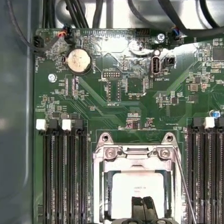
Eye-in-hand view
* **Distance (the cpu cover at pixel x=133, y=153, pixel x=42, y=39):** 125mm
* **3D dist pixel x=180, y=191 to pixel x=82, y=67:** 135mm
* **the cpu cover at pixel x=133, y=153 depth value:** 189mm
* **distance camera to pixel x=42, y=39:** 198mm
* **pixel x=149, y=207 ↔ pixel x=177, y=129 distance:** 78mm
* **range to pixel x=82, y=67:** 192mm
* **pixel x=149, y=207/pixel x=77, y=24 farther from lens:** Pixel x=77, y=24
